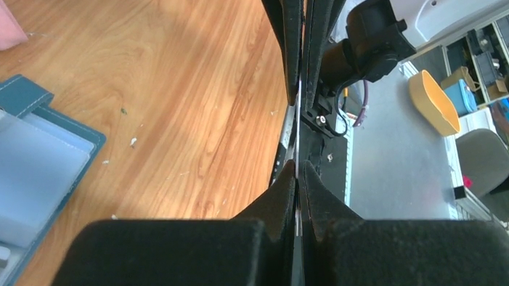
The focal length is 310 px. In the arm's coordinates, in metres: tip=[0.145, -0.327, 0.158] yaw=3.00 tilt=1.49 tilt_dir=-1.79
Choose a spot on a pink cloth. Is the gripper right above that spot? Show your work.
Pink cloth: at (6, 33)
Going straight down, the gripper lands at: (166, 224)
Error right in the image ≈ -0.141 m
Error up in the image ≈ 0.086 m
Image right, in the arm's axes = (cos(yaw), sin(yaw)) = (cos(3.00), sin(3.00)) = (-0.990, 0.141)
Image up, in the arm's axes = (-sin(yaw), cos(yaw)) = (-0.141, -0.990)
Move = error right × image right + error up × image up = -0.141 × (-0.990, 0.141) + 0.086 × (-0.141, -0.990) = (0.127, -0.105) m
Target = tip + move = (0.145, -0.327) + (0.127, -0.105) = (0.272, -0.432) m
Length of the move = √(0.127² + (-0.105)²) = 0.165 m
Lined up (within 0.02 m)? 0.165 ≥ 0.02, so no
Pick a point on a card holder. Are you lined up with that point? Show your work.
Card holder: at (44, 147)
Going straight down, the gripper lands at: (166, 224)
Error right in the image ≈ -0.094 m
Error up in the image ≈ 0.023 m
Image right, in the arm's axes = (cos(yaw), sin(yaw)) = (cos(3.00), sin(3.00)) = (-0.990, 0.141)
Image up, in the arm's axes = (-sin(yaw), cos(yaw)) = (-0.141, -0.990)
Move = error right × image right + error up × image up = -0.094 × (-0.990, 0.141) + 0.023 × (-0.141, -0.990) = (0.090, -0.036) m
Target = tip + move = (0.145, -0.327) + (0.090, -0.036) = (0.235, -0.363) m
Length of the move = √(0.090² + (-0.036)²) = 0.097 m
Lined up (within 0.02 m)? 0.097 ≥ 0.02, so no
